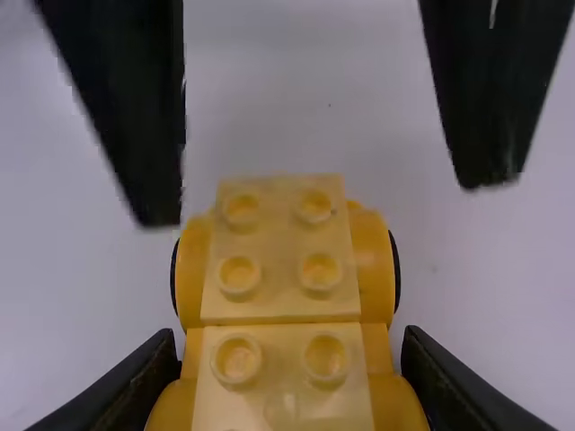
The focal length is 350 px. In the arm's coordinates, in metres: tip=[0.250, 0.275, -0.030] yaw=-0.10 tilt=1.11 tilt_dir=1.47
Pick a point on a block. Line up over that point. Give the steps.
Block: at (296, 376)
Going straight down, the gripper lands at: (291, 348)
Offset right in the picture ≈ 0.001 m
Offset up in the picture ≈ -0.014 m
Picture right, in the arm's axes = (cos(yaw), sin(yaw)) = (cos(-0.10), sin(-0.10)) = (0.995, -0.100)
Picture up, in the arm's axes = (-sin(yaw), cos(yaw)) = (0.100, 0.995)
Move = offset right × picture right + offset up × picture up = 0.001 × (0.995, -0.100) + (-0.014) × (0.100, 0.995) = (0.000, -0.014) m
New position = tip + move = (0.250, 0.275) + (0.000, -0.014) = (0.250, 0.261) m
Distance to move = √(0.000² + (-0.014)²) = 0.014 m
Lined up before the move (within 0.02 m)? 0.014 < 0.02, so yes
